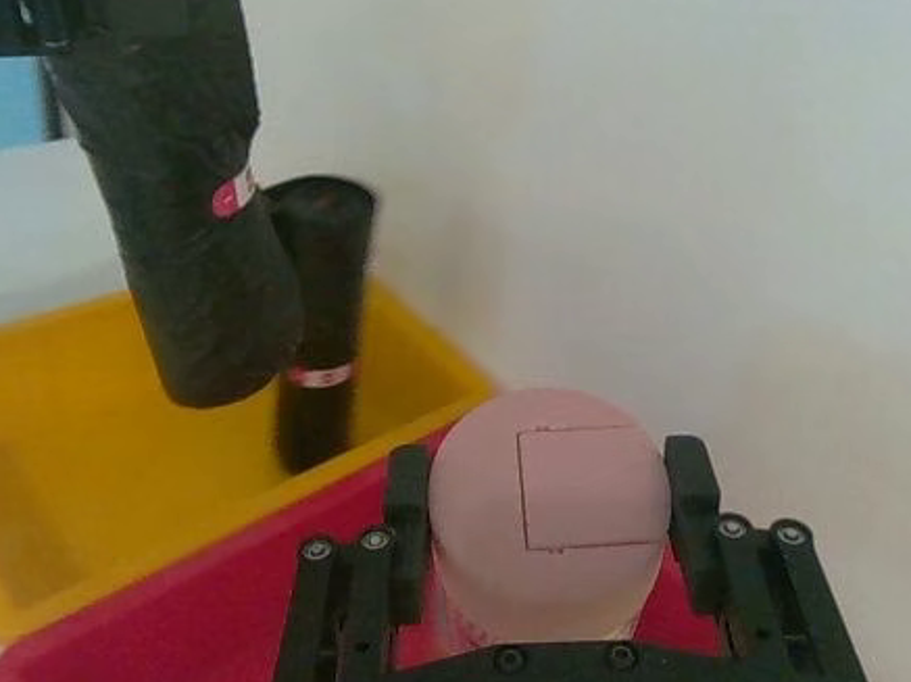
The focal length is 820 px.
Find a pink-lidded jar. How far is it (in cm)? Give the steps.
Pixel: (547, 482)
Endpoints: (433, 525), (667, 506)
Span in pixels = √((667 − 433)² + (525 − 506)²) = 235 px
True span ≈ 4.6 cm
Depth = focal length × true span ÷ span in pixels = 820 × 4.6 ÷ 235 = 16.1 cm
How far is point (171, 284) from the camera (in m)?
0.24
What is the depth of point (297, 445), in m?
0.43
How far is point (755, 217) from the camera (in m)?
0.31
